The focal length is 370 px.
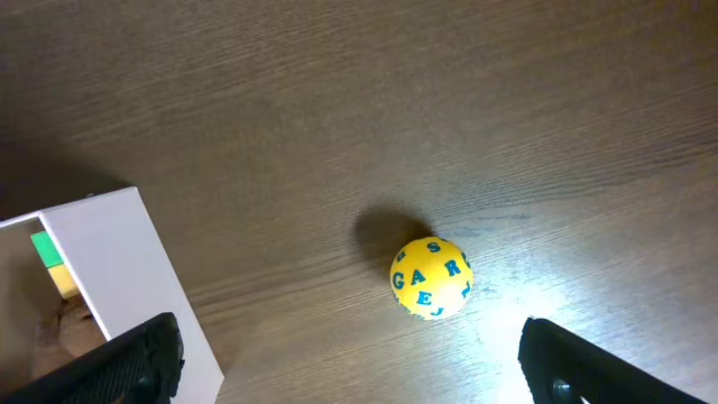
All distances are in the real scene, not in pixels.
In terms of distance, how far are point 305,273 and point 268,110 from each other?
141 mm

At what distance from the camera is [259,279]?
315mm

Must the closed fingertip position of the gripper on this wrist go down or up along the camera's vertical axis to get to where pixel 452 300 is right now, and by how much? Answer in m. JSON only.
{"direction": "down", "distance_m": 0.039}

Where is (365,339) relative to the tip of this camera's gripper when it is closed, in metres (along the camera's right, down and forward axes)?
(0.009, 0.093, 0.240)

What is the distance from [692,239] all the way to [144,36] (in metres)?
0.53

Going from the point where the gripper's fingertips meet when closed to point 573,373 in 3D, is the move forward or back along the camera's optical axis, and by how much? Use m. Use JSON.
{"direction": "back", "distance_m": 0.020}

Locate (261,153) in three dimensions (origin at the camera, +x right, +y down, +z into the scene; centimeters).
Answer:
(-7.7, -3.9, 29.8)

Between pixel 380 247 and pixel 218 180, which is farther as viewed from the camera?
pixel 380 247

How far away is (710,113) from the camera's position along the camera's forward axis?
33.6 cm

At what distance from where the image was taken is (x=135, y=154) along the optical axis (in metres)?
0.29

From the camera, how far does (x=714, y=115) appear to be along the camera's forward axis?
1.103 feet

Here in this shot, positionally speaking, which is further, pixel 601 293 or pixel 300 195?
pixel 601 293

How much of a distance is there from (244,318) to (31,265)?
0.17m

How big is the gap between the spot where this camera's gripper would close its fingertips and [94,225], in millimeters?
216

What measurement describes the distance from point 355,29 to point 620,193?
0.29 metres

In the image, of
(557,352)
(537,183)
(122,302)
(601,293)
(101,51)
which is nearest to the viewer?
(557,352)

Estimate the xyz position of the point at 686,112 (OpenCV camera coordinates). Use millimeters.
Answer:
(305, -81, 333)

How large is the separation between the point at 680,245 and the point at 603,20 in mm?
230

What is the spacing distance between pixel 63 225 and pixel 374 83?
23.2 cm

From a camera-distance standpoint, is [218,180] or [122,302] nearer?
[122,302]

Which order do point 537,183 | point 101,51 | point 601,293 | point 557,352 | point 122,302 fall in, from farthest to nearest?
point 601,293
point 537,183
point 101,51
point 122,302
point 557,352

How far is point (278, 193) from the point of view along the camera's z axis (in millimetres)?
305

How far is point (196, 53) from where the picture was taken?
0.28 m

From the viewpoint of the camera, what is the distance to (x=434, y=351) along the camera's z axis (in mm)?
345

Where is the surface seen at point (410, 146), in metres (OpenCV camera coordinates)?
(0.046, -0.046, 0.310)

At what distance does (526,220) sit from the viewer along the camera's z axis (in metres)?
0.33

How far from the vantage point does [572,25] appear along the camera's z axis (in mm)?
309
